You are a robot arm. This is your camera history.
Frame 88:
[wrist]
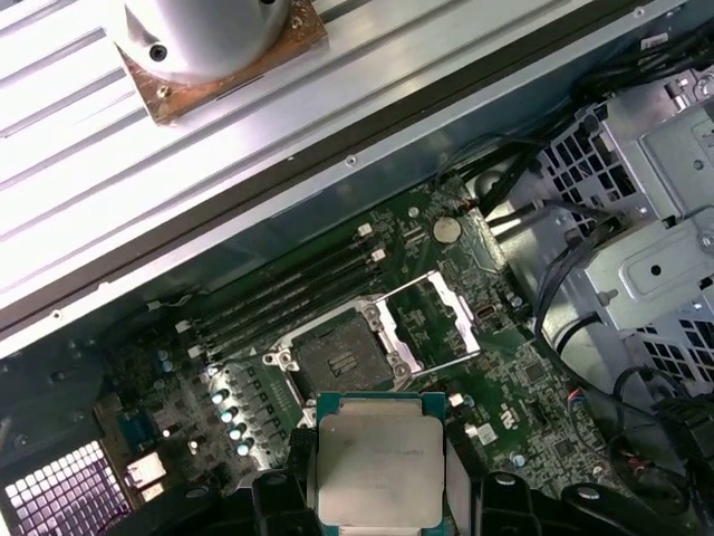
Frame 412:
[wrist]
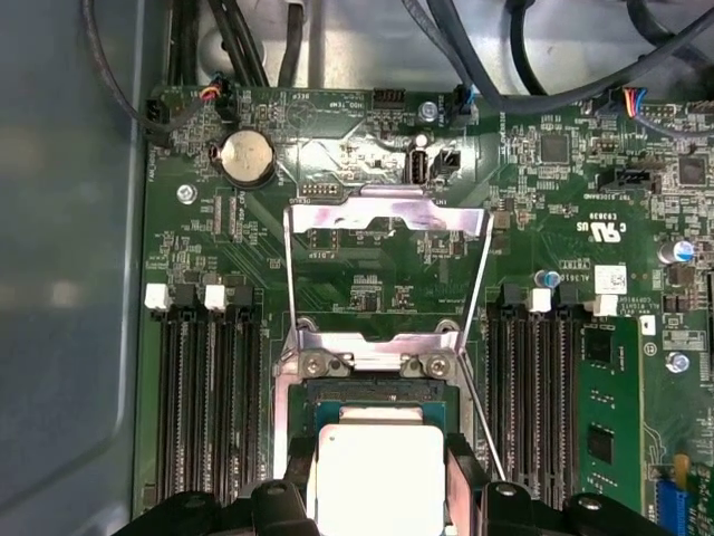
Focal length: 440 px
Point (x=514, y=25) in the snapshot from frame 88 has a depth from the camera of 35.6 cm.
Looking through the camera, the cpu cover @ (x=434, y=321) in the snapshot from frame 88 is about 32.7 cm away.
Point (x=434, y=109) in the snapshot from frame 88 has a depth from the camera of 18.4 cm.
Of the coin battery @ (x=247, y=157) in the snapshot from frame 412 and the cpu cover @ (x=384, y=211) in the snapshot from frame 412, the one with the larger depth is the coin battery.
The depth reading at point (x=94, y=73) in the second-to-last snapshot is 36.8 cm.
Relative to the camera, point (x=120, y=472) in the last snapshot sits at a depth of 15.9 cm.
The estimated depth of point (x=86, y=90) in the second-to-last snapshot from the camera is 36.7 cm.
